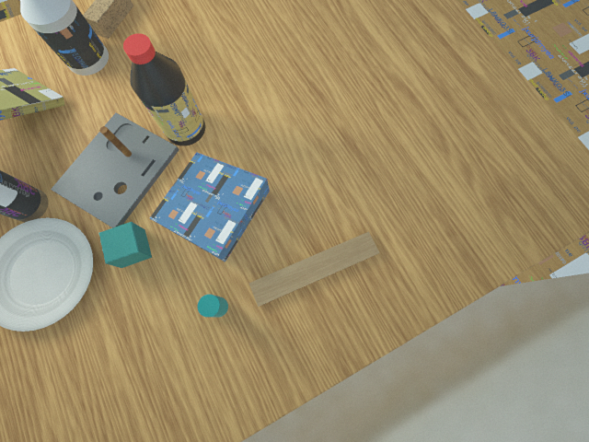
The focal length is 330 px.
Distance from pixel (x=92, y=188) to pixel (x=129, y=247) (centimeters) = 13.0
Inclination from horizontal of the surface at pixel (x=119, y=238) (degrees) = 0
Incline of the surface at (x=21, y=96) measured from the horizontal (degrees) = 37
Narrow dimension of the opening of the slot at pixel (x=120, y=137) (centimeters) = 2.5
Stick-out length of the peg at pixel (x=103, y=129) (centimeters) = 6.7
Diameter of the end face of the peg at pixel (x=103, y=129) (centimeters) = 1.0
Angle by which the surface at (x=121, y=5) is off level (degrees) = 90
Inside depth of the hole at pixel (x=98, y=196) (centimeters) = 0.7
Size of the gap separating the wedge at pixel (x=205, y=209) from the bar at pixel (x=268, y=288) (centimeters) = 4.7
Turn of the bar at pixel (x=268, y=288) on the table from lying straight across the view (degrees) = 23
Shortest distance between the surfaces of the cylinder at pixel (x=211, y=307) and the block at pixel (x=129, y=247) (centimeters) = 10.5
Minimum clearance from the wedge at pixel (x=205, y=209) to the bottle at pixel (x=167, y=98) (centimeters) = 1.5
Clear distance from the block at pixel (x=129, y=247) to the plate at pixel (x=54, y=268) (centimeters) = 2.8
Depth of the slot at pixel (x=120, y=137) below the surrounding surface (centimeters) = 0.4
